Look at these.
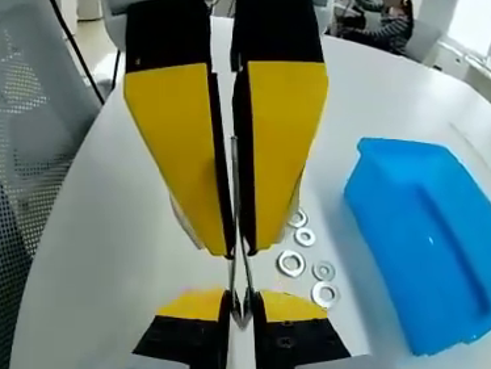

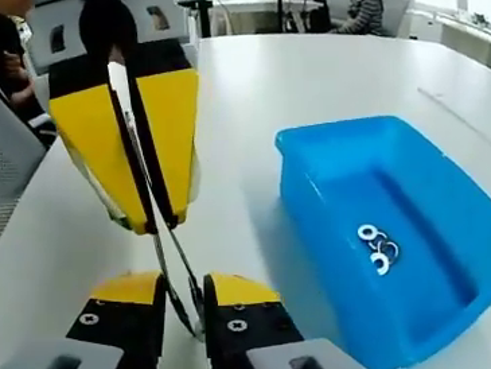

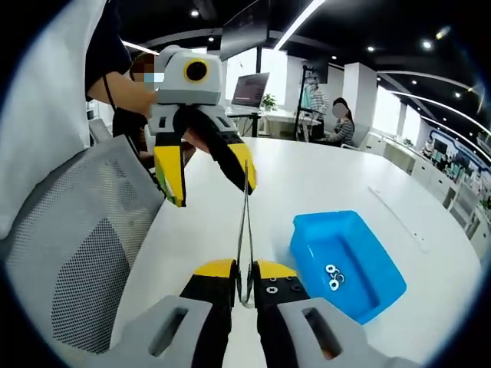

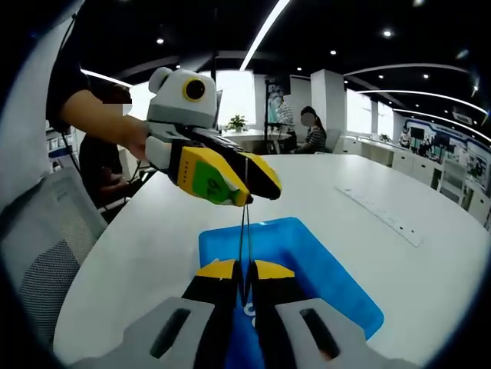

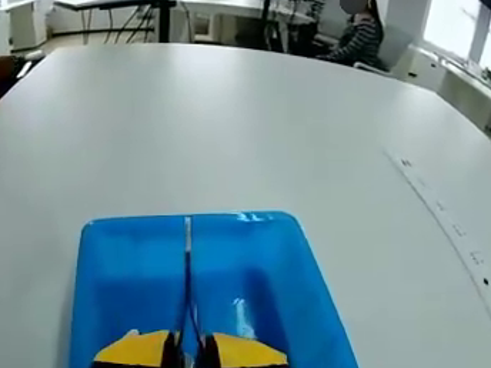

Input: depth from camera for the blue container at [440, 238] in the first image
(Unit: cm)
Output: The blue container at [440, 238] in the first image has a depth from the camera of 20.4 cm.
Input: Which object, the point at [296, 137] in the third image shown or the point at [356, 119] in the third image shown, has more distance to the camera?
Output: For the point at [296, 137] in the third image shown versus the point at [356, 119] in the third image shown, the deeper object is the point at [356, 119] in the third image shown.
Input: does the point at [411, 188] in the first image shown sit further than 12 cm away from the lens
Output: Yes.
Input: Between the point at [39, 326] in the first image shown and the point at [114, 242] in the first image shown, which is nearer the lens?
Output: Of the point at [114, 242] in the first image shown and the point at [39, 326] in the first image shown, the shallower in depth is the point at [39, 326] in the first image shown.
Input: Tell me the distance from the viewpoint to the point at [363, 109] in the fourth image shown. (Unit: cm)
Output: The point at [363, 109] in the fourth image shown lies at roughly 404.8 cm from the camera.
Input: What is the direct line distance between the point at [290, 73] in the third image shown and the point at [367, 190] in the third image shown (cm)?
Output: The point at [290, 73] in the third image shown and the point at [367, 190] in the third image shown are 445.4 cm apart.
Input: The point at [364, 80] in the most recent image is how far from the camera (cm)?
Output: Measured from the camera, the point at [364, 80] in the most recent image is 71.2 cm away.
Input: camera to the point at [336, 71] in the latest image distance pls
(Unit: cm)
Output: From the look of it, the point at [336, 71] in the latest image is 70.7 cm from the camera.
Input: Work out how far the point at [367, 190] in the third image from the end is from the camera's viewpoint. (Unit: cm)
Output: From the lens, the point at [367, 190] in the third image from the end is about 40.4 cm away.
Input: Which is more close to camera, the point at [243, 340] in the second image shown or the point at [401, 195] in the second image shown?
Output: Looking at the point at [243, 340] in the second image shown and the point at [401, 195] in the second image shown, what sits nearer the lens is the point at [243, 340] in the second image shown.
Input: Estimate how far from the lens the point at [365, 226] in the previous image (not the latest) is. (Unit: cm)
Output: The point at [365, 226] in the previous image (not the latest) has a depth from the camera of 24.1 cm.
